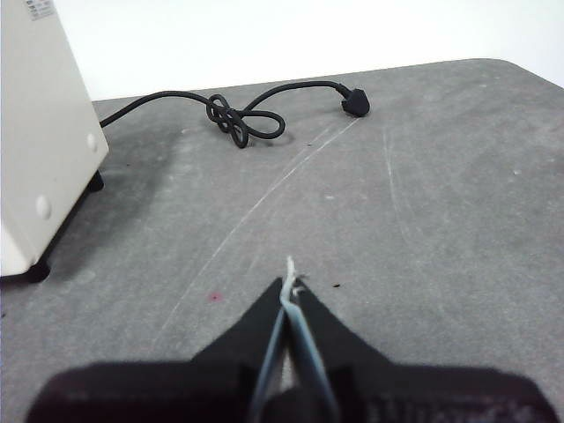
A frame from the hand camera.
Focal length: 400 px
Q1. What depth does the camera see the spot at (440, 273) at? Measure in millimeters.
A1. I'd say 292mm.

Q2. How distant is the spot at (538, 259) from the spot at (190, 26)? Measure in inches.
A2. Best guess: 23.9in.

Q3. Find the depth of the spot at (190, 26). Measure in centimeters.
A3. The camera is 66.1cm from the spot at (190, 26).

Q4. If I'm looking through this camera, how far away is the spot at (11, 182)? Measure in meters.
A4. Depth: 0.274m.

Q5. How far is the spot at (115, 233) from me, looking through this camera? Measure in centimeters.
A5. Its depth is about 37.2cm.

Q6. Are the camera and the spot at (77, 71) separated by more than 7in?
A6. Yes.

